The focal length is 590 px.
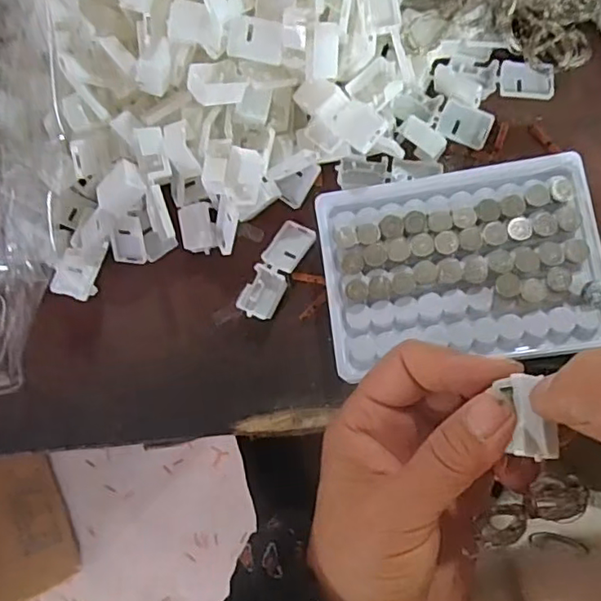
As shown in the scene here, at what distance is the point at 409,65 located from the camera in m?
0.301

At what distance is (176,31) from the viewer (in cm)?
27.2

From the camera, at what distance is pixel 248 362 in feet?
1.052

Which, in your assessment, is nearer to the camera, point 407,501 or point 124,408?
point 407,501

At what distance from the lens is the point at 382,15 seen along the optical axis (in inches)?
10.93

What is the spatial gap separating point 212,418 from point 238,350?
0.129ft

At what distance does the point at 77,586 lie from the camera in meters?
1.034

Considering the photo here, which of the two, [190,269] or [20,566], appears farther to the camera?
[20,566]

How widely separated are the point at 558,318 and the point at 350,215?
0.111 metres

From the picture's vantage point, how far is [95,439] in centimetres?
32.6

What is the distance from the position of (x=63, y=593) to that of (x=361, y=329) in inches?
39.99

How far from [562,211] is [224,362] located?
0.189m

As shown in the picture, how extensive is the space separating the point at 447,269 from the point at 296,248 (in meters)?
0.083

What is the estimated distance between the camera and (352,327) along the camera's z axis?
11.39 inches

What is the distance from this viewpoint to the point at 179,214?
0.321m

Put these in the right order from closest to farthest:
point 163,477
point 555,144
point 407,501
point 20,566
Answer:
1. point 407,501
2. point 555,144
3. point 20,566
4. point 163,477

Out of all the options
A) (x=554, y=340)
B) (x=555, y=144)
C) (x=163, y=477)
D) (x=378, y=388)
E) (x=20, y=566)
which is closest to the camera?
(x=378, y=388)

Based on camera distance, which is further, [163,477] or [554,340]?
[163,477]

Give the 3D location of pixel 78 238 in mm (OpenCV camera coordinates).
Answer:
(-122, -34, 322)

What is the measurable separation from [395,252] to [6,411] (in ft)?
0.772

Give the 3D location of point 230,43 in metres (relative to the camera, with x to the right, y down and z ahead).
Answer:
(-0.034, -0.124, 0.283)

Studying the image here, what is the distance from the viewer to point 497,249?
0.928 feet

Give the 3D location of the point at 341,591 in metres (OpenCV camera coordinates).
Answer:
(0.015, 0.104, 0.209)
